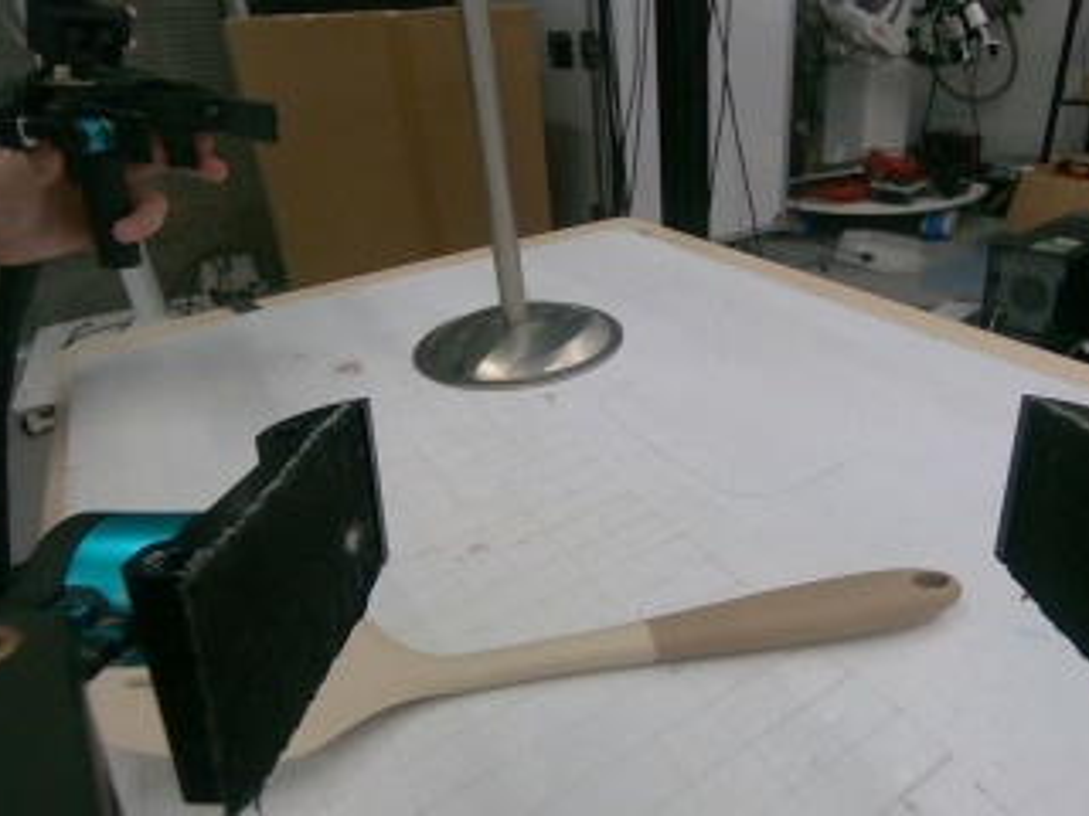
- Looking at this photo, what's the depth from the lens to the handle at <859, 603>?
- 26.2 cm
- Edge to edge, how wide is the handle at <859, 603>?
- 2.0 cm
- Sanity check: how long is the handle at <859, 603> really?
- 11.2 cm
